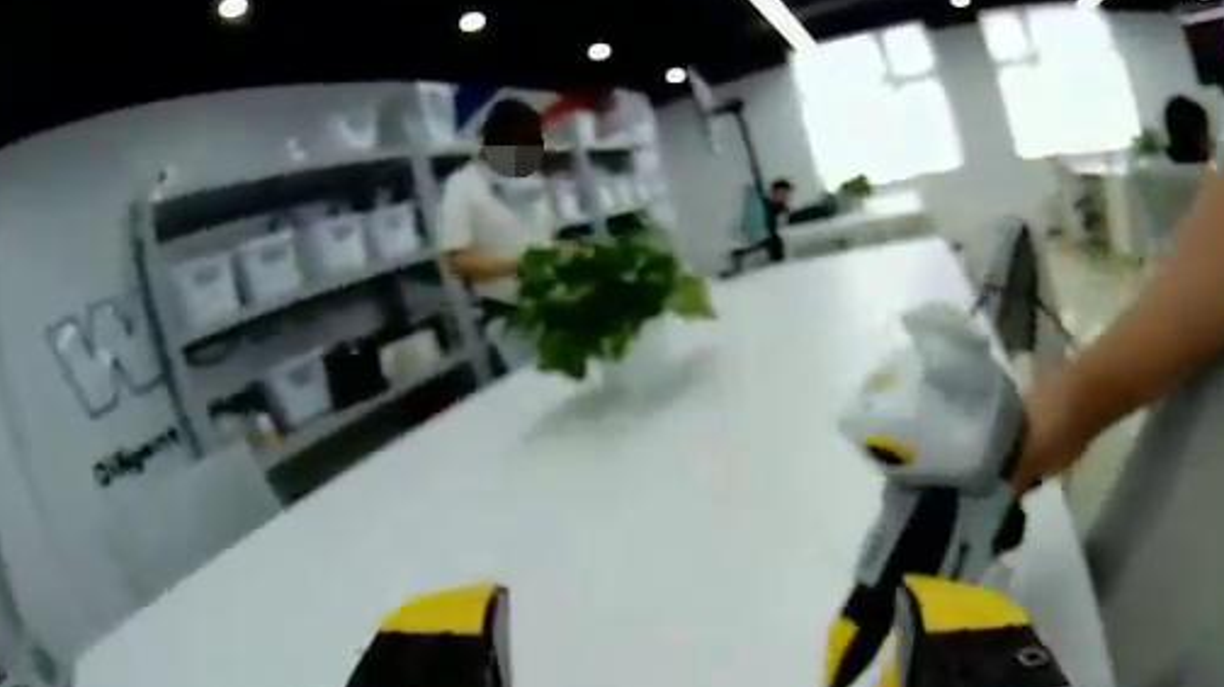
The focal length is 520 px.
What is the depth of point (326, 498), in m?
0.77
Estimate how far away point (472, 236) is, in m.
1.55
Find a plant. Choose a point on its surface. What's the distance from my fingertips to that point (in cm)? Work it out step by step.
Where the fingertips would meet: pixel (704, 591), depth ≈ 11.6 cm
Plant: pixel (588, 297), depth ≈ 80.3 cm
Forward = object depth - fingertip depth = 80.3 - 11.6 = 68.7 cm
Right of the fingertips ≈ -16.3 cm
Down from the fingertips ≈ -14.1 cm
Distance = sqrt(forward^2 + right^2 + down^2) = sqrt(68.7^2 + (-16.3)^2 + (-14.1)^2) = 72.0 cm
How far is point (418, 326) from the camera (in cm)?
264.0
